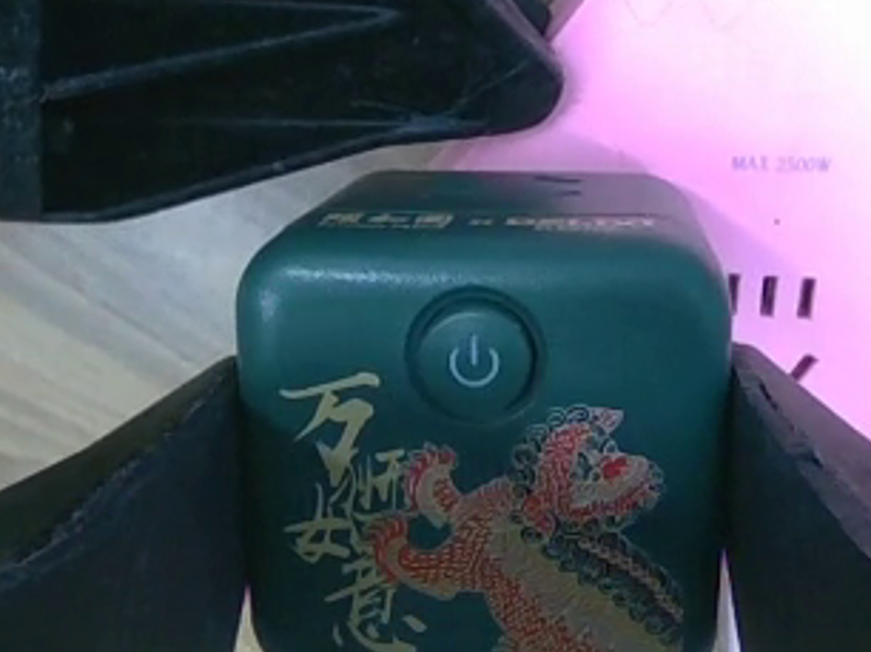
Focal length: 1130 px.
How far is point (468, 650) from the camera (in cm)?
13.1
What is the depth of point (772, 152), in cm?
18.1
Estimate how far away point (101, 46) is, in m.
0.128
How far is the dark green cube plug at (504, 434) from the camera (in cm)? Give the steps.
Physical size ≈ 5.3 cm
Endpoints: (249, 434), (721, 434)
Size in the image = 721 - 249 = 472 px
Depth = focal length * physical size / size in the image = 1130 * 5.3 / 472 = 12.7 cm
